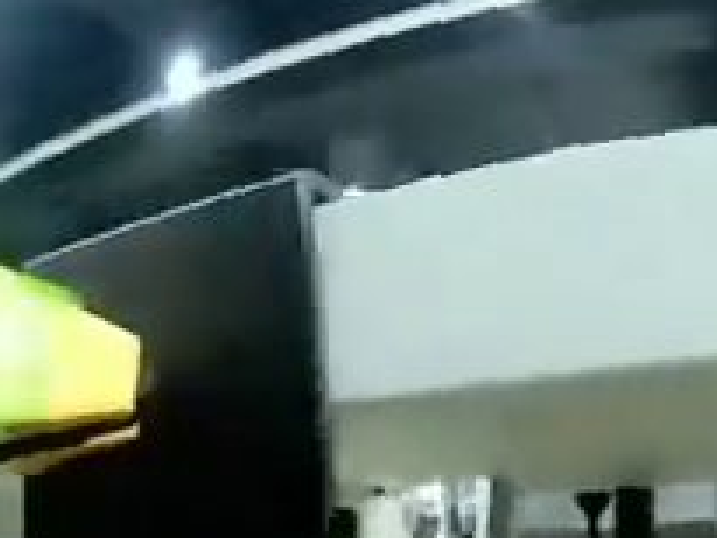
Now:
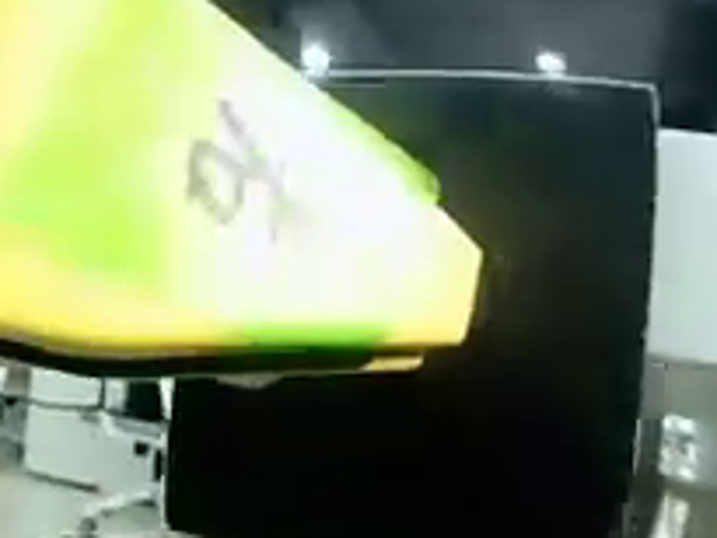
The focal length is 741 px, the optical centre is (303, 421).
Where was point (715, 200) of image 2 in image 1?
[387, 244]
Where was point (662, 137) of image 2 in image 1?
[328, 208]
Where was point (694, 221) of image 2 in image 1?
[366, 268]
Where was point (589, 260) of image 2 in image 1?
[257, 333]
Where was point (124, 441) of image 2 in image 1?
out of view
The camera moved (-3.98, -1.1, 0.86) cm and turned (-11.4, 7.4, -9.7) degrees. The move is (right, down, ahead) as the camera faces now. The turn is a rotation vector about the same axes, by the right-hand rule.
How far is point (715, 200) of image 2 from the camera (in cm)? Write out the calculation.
Same point in image 1: (387, 244)
Lens distortion: too large to triangulate
Estimated depth ≈ 6.4 cm
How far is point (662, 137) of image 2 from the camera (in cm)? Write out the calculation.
Same point in image 1: (328, 208)
Lens distortion: too large to triangulate
Estimated depth ≈ 6.6 cm
